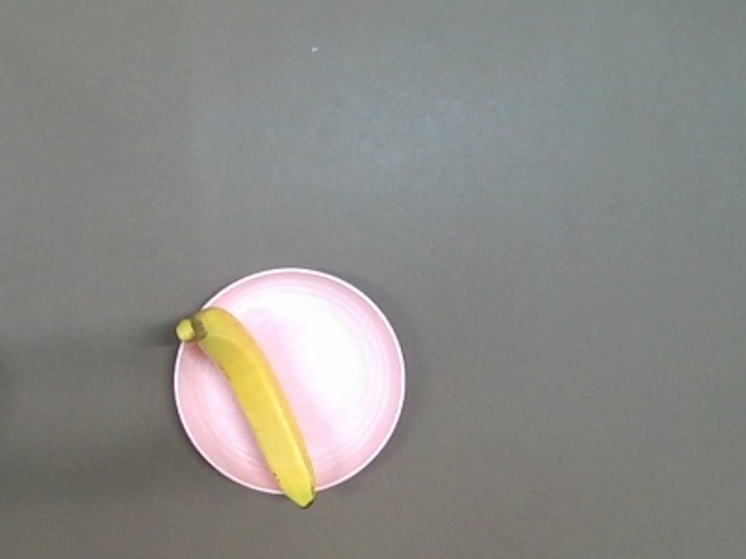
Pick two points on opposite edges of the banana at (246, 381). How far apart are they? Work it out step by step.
Actual size ≈ 17.8 cm
Endpoints: (199, 311), (314, 484)
Size in pixels = √((314 - 199)² + (484 - 311)²) = 208 px
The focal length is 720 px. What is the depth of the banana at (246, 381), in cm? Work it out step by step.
Distance from the camera = focal length × actual size / size in pixels = 720 × 17.8 / 208 = 61.6 cm
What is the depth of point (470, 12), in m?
0.589
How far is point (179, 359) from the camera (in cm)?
61.7
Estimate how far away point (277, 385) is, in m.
0.603
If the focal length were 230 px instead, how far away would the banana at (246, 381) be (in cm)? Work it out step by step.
Distance from the camera = focal length × actual size / size in pixels = 230 × 17.8 / 208 = 19.7 cm
